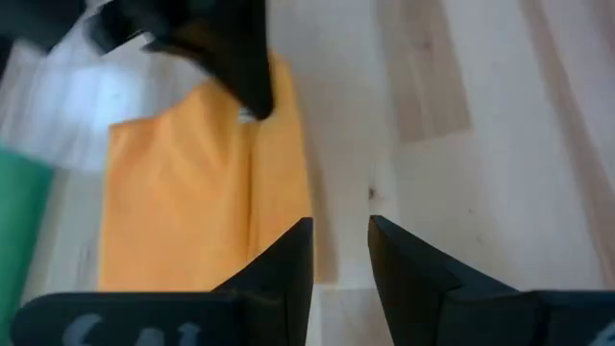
Is the orange cloth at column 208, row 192 found on the right side of the jaws from the camera's view?
No
gripper pushed 20 centimetres where it points... still short of the orange cloth?
No
